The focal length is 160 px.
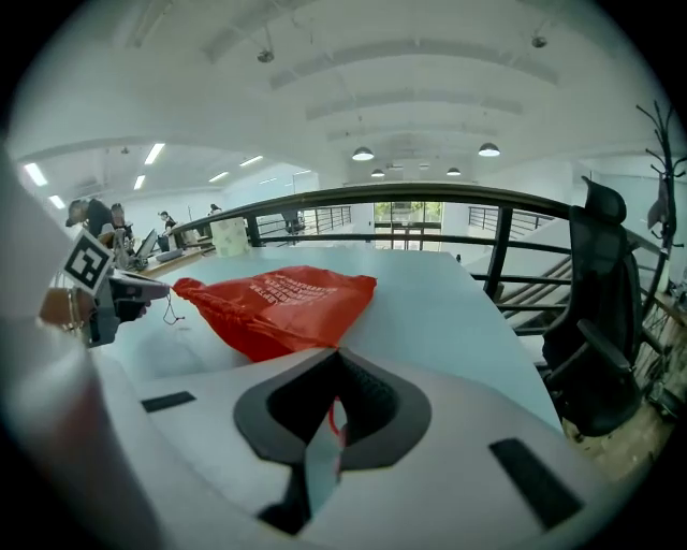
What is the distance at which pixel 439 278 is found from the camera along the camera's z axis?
0.366 m

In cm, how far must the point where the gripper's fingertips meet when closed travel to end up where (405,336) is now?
14.7

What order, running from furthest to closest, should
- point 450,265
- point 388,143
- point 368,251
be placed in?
point 388,143 > point 368,251 > point 450,265

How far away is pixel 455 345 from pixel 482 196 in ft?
2.190

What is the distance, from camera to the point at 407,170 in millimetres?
5000

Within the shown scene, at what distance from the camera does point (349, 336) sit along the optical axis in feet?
0.683

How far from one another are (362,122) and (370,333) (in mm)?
5180

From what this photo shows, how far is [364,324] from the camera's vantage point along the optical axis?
0.787ft

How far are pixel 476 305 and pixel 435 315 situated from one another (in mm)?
98

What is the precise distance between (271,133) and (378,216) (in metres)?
4.738

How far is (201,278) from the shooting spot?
465 millimetres

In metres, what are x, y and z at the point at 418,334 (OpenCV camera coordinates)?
(0.111, 0.093, 0.210)

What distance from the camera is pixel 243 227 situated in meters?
0.760

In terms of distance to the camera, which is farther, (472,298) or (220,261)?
(220,261)

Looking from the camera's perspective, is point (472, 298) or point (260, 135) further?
point (260, 135)

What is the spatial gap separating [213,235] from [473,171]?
724.4 cm

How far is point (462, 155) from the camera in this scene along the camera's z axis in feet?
12.727

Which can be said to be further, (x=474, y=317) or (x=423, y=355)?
(x=474, y=317)

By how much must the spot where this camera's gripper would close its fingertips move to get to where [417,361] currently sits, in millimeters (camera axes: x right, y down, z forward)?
(98, 58, 62)

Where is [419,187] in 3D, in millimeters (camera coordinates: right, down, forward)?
(324, -339, 589)

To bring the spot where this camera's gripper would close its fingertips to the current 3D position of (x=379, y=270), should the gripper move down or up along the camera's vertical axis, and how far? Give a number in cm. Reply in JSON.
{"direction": "up", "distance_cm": 5.1}

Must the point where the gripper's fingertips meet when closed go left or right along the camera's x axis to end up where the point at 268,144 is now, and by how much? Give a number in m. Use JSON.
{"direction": "left", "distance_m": 1.484}

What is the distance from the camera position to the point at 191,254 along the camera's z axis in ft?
3.340

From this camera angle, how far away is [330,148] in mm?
4630

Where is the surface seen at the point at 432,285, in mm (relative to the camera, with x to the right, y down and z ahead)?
(208, 36, 339)

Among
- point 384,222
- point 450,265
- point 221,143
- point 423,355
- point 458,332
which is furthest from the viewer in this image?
point 384,222

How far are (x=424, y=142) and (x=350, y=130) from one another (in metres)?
2.299
